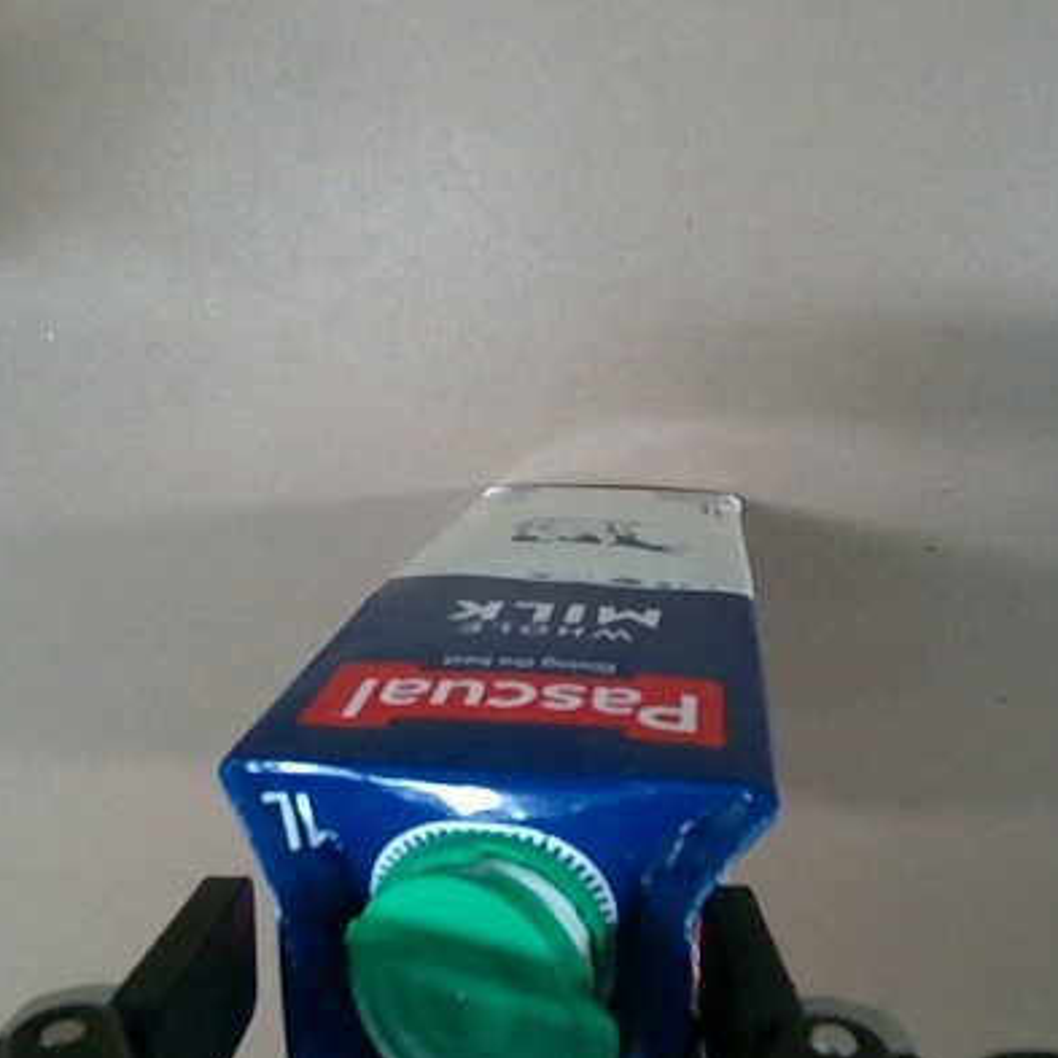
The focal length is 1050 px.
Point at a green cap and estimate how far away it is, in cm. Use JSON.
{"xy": [477, 994], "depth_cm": 12.5}
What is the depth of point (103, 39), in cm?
29.2
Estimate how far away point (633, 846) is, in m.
0.123
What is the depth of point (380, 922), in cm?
12.6
